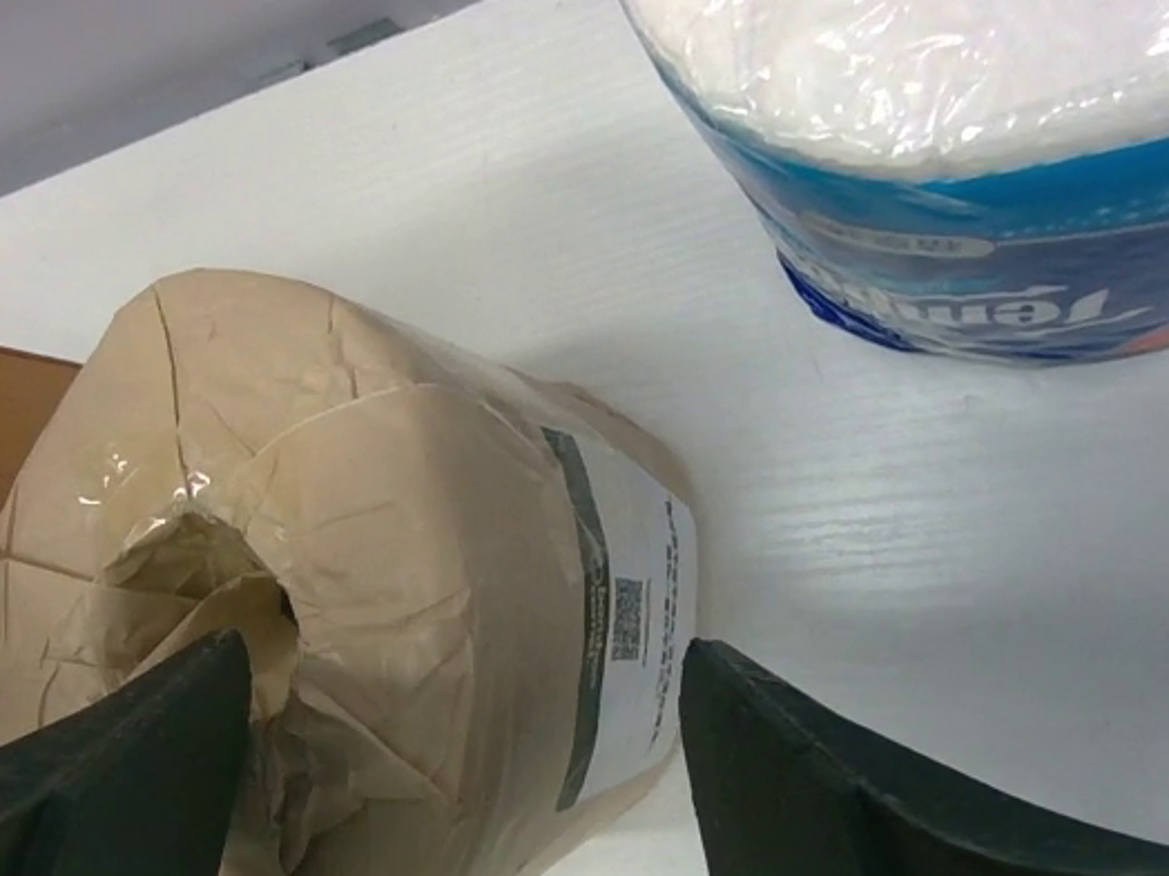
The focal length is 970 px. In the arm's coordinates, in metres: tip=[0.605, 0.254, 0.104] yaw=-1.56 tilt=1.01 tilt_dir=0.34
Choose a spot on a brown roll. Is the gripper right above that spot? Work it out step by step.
Brown roll: pixel (438, 560)
Spot straight below the gripper: (464, 651)
Offset right in the picture ≈ 0.008 m (measured parallel to the ground, though from here the point appears left of the landing spot)
Offset up in the picture ≈ 0.013 m
Picture right, in the arm's axes = (cos(yaw), sin(yaw)) = (cos(-1.56), sin(-1.56)) = (0.011, -1.000)
Picture up, in the arm's axes = (-sin(yaw), cos(yaw)) = (1.000, 0.011)
Move = offset right × picture right + offset up × picture up = 0.008 × (0.011, -1.000) + 0.013 × (1.000, 0.011) = (0.013, -0.008) m
New position = tip + move = (0.605, 0.254) + (0.013, -0.008) = (0.618, 0.246) m
Distance to move = √(0.013² + (-0.008)²) = 0.015 m
Lined up (within 0.02 m)? 0.015 < 0.02, so yes
